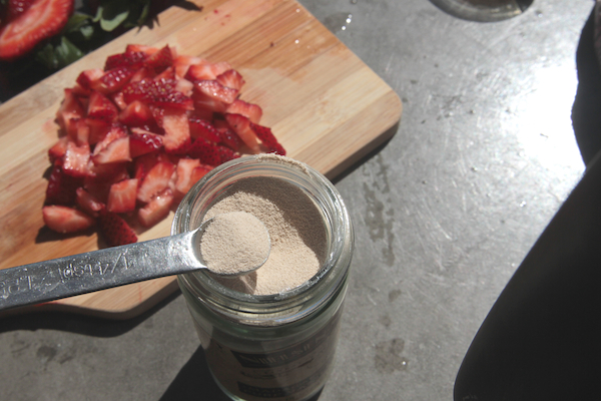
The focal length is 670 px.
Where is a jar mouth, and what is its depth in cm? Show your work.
Pixel: (285, 297)
Endpoints: (243, 156), (289, 317)
Span in pixels = √((289 - 243)² + (317 - 156)²) = 167 px
Physical span ≈ 4.8 cm
Distance from the camera = focal length × physical span / span in pixels = 670 × 4.8 / 167 = 19.3 cm
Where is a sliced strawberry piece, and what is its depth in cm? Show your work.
Pixel: (210, 152)
Endpoints: (189, 147), (238, 156)
Span in pixels = √((238 - 189)² + (156 - 147)²) = 50 px
Physical span ≈ 2.2 cm
Distance from the camera = focal length × physical span / span in pixels = 670 × 2.2 / 50 = 29.5 cm
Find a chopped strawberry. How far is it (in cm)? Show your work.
Pixel: (65, 219)
Endpoints: (42, 215), (92, 224)
Span in pixels = √((92 - 42)² + (224 - 215)²) = 51 px
Physical span ≈ 2.1 cm
Distance from the camera = focal length × physical span / span in pixels = 670 × 2.1 / 51 = 27.6 cm
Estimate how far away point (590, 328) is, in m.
0.163
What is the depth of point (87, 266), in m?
0.181
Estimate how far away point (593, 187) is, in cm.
17.0
